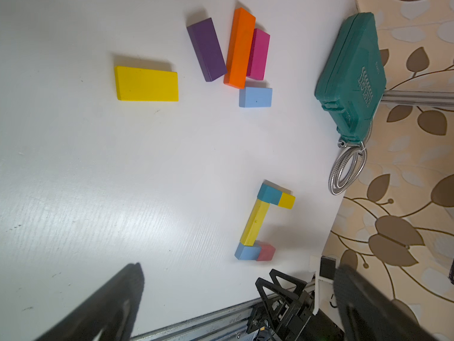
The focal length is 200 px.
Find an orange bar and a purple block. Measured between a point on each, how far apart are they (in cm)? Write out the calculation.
Orange bar: at (240, 46), depth: about 26.7 cm
Purple block: at (207, 49), depth: about 23.9 cm
Offset in the image plane: about 4.4 cm
Depth offset = 26.7 - 23.9 = 2.8 cm
Total distance = sqrt(offset in the image plane^2 + depth offset^2) = sqrt(4.4^2 + 2.8^2) = 5.2 cm
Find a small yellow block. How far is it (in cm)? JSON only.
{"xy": [287, 200], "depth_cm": 44.4}
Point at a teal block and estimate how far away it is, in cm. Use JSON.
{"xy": [269, 193], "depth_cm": 39.5}
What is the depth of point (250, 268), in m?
0.445
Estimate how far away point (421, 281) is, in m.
0.590
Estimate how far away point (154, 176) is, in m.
0.249
